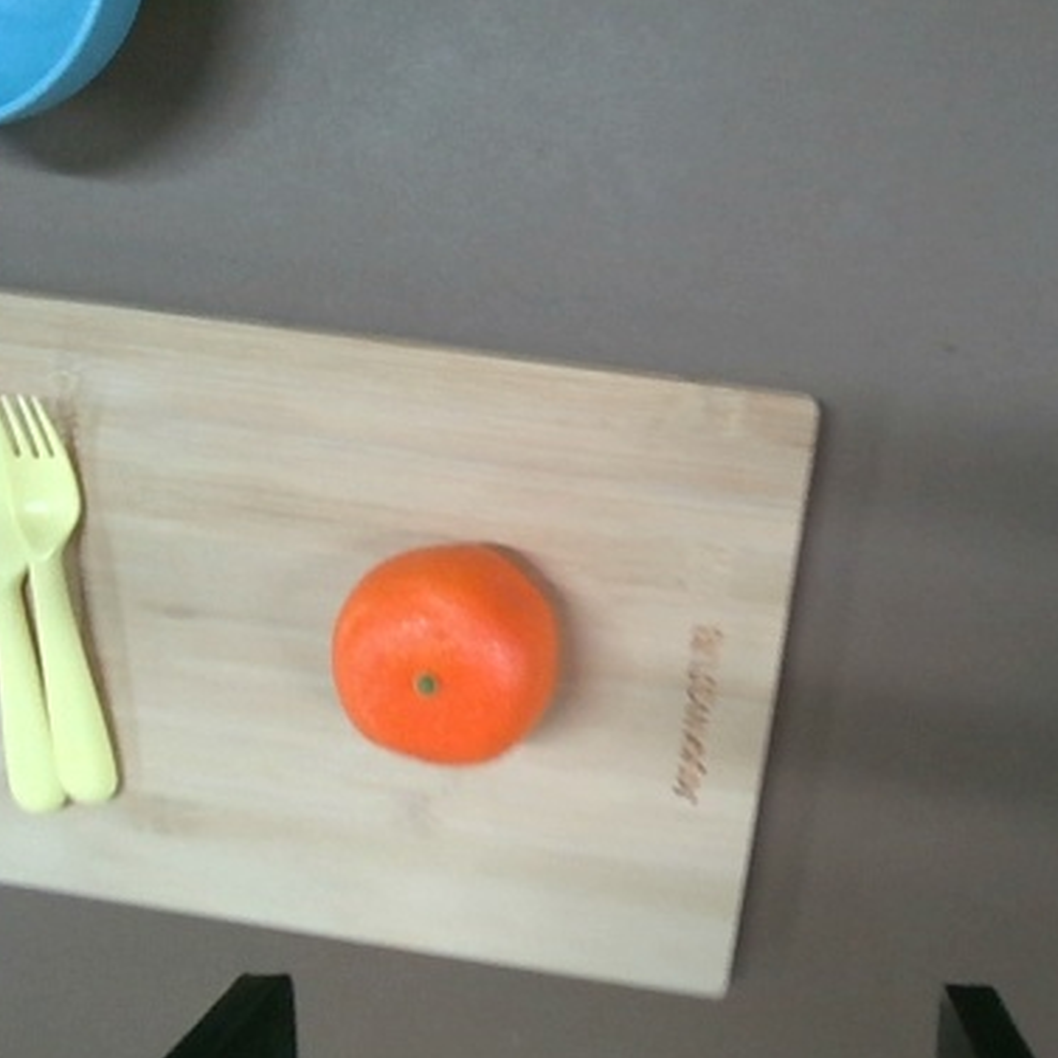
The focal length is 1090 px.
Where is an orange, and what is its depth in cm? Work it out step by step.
Position in the image: (443, 631)
Edge pixels: (333, 654), (558, 654)
Apparent span = 558 - 333 = 225 px
Real span ≈ 7.2 cm
Depth = focal length · real span / apparent span = 1090 · 7.2 / 225 = 34.9 cm
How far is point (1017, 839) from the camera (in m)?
0.42
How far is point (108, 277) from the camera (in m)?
0.38
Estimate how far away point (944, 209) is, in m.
0.35
